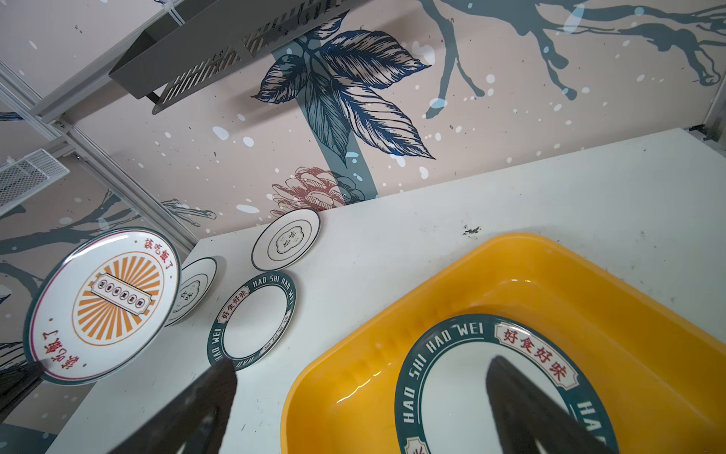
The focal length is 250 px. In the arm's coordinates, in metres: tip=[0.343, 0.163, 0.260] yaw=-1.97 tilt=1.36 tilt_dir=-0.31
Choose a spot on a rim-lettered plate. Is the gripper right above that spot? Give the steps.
Rim-lettered plate: pixel (102, 305)
Where the gripper would land: below the picture
Offset right in the picture ≈ -0.369 m
Offset up in the picture ≈ 0.141 m
Picture right, in the arm's axes = (cos(yaw), sin(yaw)) = (cos(-1.97), sin(-1.97)) = (-0.389, -0.921)
Picture up, in the arm's axes = (-sin(yaw), cos(yaw)) = (0.921, -0.389)
Move = offset right × picture right + offset up × picture up = -0.369 × (-0.389, -0.921) + 0.141 × (0.921, -0.389) = (0.273, 0.285) m
Goal = tip + move = (0.343, 0.163) + (0.273, 0.285) = (0.616, 0.448) m
Distance to move = √(0.273² + 0.285²) = 0.395 m
Lined up (within 0.02 m)? 0.395 ≥ 0.02, so no
